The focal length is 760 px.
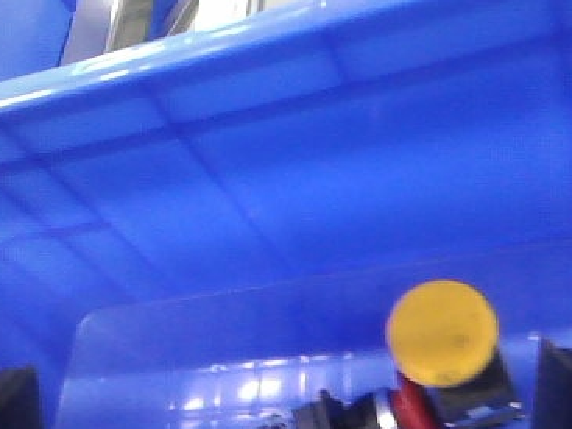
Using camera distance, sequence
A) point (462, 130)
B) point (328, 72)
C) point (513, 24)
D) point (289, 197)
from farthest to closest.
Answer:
1. point (289, 197)
2. point (462, 130)
3. point (328, 72)
4. point (513, 24)

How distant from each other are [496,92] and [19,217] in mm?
214

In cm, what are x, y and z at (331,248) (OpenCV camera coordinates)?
(2.1, 1.6, 35.3)

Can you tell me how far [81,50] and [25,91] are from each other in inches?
11.31

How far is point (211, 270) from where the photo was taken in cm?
37.5

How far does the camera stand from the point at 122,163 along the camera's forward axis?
307 millimetres

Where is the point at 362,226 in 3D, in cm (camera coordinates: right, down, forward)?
(3.4, 0.5, 33.7)

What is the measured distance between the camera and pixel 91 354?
1.332 ft

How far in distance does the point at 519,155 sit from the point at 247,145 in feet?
0.34

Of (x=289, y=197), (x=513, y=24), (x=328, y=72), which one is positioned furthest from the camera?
(x=289, y=197)

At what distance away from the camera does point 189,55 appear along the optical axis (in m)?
0.26

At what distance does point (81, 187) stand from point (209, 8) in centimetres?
29.5

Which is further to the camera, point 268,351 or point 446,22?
point 268,351

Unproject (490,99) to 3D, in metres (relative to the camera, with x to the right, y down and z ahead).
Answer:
(0.071, -0.040, 0.265)

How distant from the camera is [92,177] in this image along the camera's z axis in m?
0.32

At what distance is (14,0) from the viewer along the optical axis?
0.53 m

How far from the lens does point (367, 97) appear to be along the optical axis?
0.878 ft

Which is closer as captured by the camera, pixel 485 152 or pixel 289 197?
pixel 485 152

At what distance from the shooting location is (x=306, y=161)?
0.30 metres

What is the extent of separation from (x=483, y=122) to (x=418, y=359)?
3.45 inches

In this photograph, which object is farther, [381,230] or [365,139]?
[381,230]

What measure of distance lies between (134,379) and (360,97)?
0.20 meters

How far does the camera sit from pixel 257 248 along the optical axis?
1.169ft
